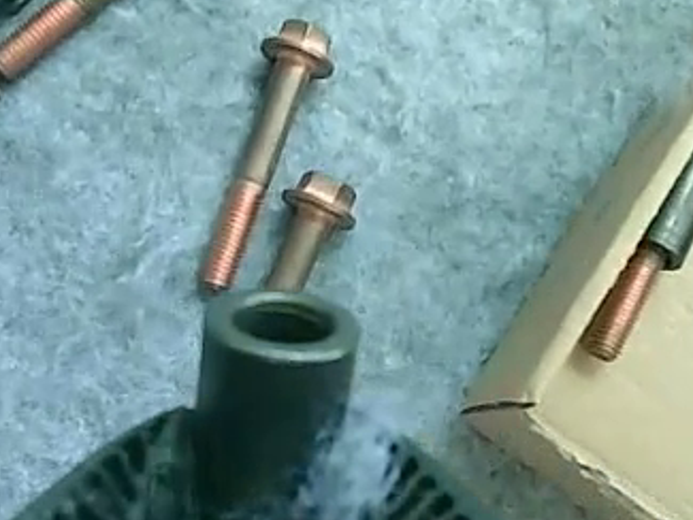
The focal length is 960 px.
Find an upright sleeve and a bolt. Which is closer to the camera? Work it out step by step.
Upright sleeve: at (274, 365), depth ~ 10.3 cm
Bolt: at (263, 154), depth ~ 25.1 cm
Comparison: 10.3 < 25.1
Closer: upright sleeve
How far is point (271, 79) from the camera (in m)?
0.256
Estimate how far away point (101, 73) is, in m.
0.260
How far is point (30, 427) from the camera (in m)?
0.237
